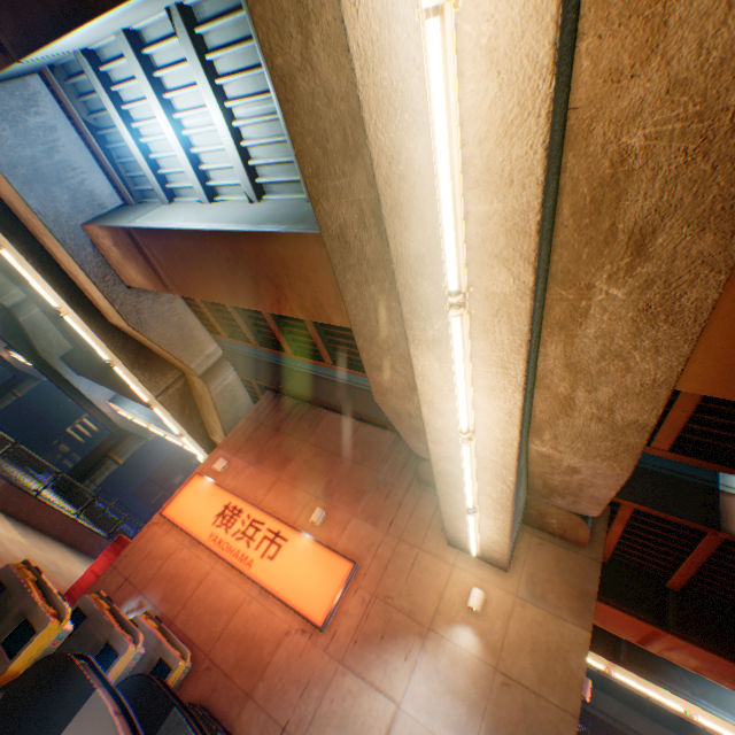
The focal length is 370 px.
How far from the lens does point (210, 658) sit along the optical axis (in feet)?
29.1

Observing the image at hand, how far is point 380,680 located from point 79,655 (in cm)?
568

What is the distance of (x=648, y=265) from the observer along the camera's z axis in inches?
134

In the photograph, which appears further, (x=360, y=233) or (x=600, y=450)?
(x=600, y=450)

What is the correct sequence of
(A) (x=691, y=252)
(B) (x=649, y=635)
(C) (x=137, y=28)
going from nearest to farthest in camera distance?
(A) (x=691, y=252)
(C) (x=137, y=28)
(B) (x=649, y=635)

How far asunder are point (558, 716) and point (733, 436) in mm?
6271

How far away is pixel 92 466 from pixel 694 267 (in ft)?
142

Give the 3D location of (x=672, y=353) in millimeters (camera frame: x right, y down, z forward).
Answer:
(3189, -150, 3844)

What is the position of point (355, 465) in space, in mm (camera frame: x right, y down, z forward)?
(-388, 3158, 11820)

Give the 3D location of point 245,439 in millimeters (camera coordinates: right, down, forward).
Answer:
(-4561, 2676, 13703)

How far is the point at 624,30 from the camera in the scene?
2500 millimetres

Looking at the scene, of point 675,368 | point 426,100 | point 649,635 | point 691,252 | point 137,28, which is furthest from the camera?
point 649,635

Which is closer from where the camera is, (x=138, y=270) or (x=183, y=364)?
(x=138, y=270)

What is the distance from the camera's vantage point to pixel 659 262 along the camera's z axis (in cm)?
334

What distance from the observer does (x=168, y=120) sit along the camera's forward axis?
26.1 ft

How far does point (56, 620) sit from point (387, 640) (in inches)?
250

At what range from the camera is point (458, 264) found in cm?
365

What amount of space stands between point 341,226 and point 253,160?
458 centimetres

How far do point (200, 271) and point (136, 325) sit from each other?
502 cm

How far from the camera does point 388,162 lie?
3.31 m

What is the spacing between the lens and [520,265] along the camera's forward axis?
3.36m

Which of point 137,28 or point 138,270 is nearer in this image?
point 137,28

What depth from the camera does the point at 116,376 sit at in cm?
2534
